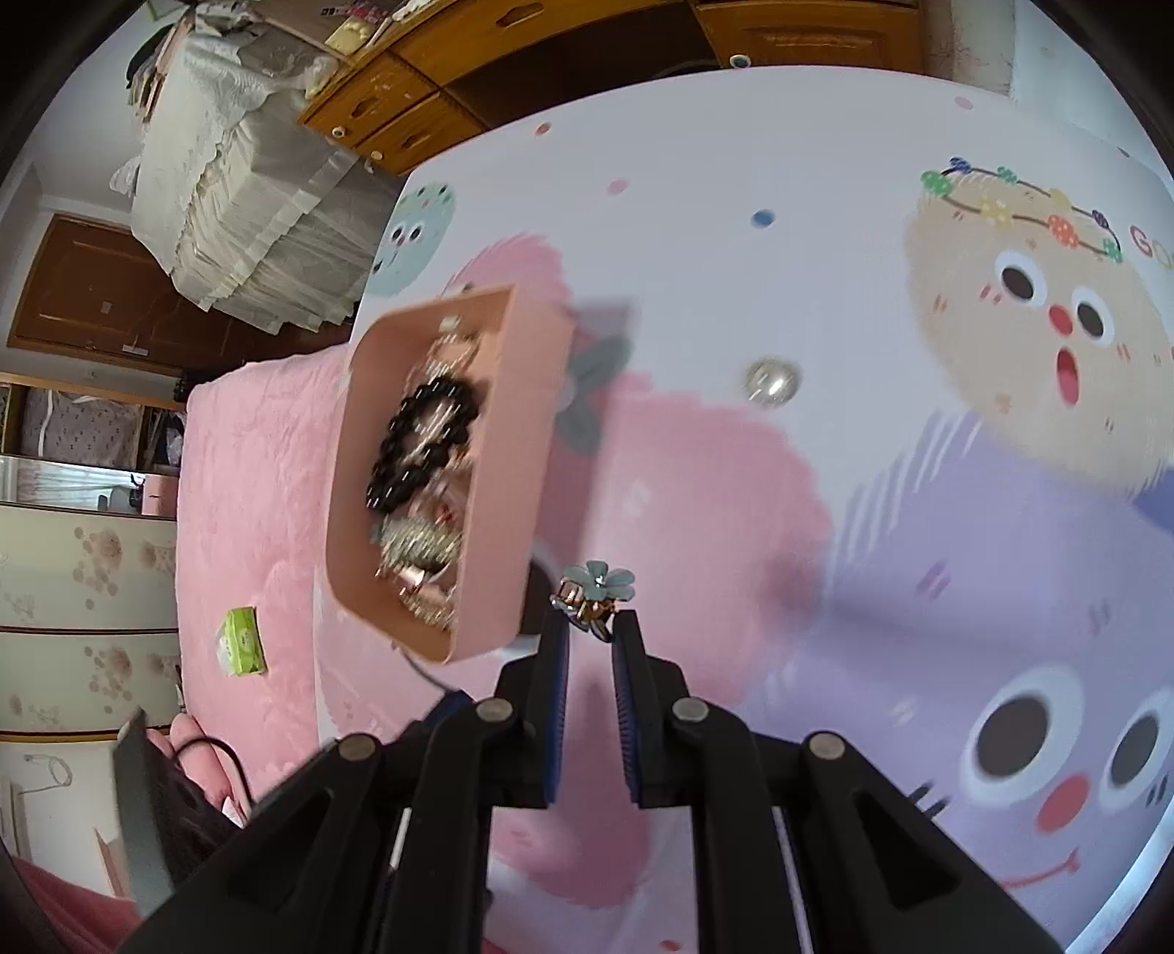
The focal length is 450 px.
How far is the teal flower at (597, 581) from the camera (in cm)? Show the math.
Physical span ≈ 1.8 cm
Endpoints: (571, 581), (633, 581)
Apparent span = 633 − 571 = 62 px
Depth = focal length × physical span ÷ apparent span = 450 × 1.8 ÷ 62 = 13.1 cm
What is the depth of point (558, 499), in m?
0.218
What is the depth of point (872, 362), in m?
0.149
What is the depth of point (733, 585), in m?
0.174
